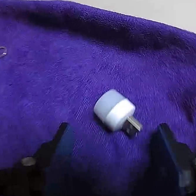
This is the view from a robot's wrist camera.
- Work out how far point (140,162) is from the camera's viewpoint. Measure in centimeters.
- 12.3cm, roughly.
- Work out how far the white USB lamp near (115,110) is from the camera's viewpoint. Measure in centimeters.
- 11.8cm, roughly.
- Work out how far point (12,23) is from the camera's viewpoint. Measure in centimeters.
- 19.1cm, roughly.
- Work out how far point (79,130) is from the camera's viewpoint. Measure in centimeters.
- 13.8cm, roughly.
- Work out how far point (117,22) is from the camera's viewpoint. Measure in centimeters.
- 14.1cm, roughly.
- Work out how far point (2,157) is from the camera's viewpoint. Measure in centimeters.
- 13.8cm, roughly.
